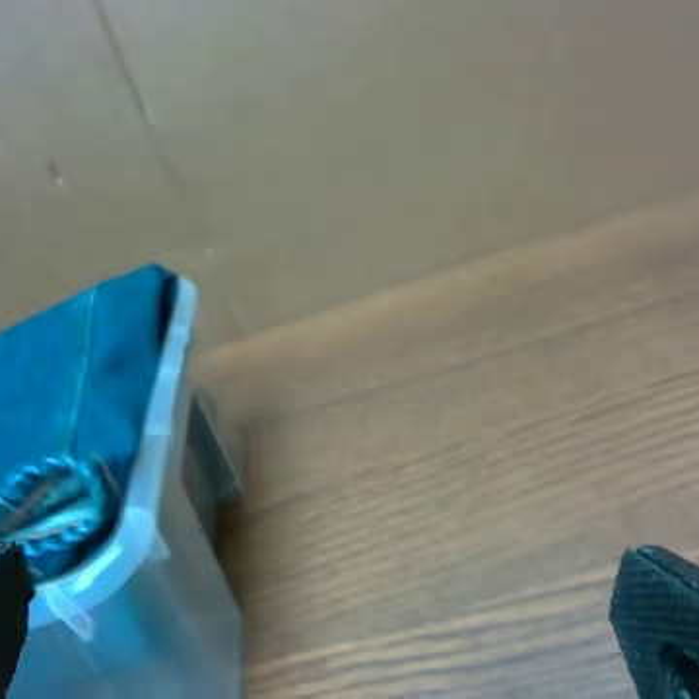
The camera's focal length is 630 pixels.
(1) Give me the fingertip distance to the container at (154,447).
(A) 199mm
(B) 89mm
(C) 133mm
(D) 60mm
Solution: A
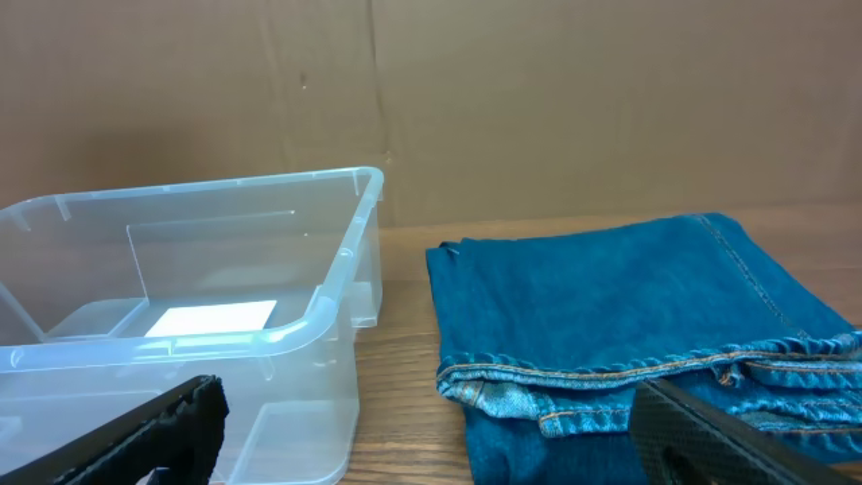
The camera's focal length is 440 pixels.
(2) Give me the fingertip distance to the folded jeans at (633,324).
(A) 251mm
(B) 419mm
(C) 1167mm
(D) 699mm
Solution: A
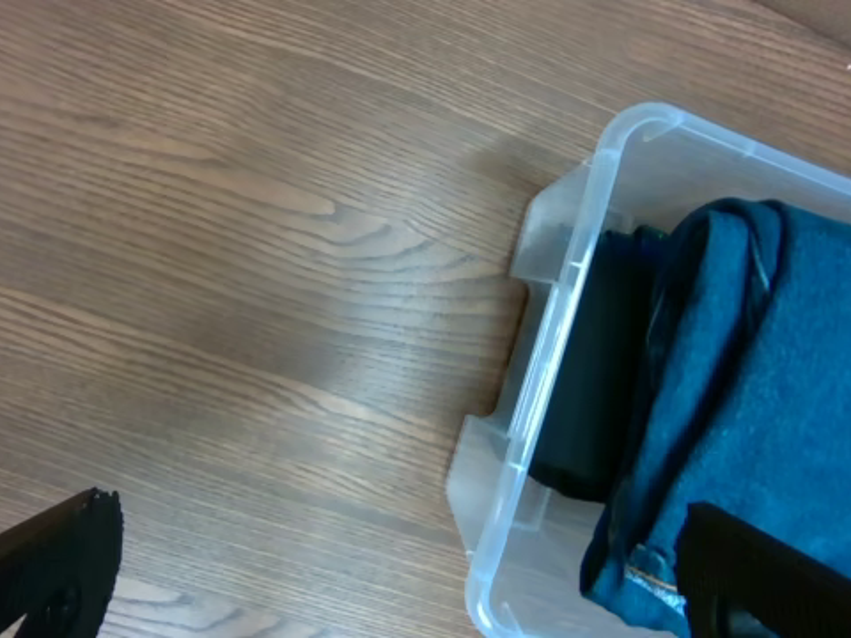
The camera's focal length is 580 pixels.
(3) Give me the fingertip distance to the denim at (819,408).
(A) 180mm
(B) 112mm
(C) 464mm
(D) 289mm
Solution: D
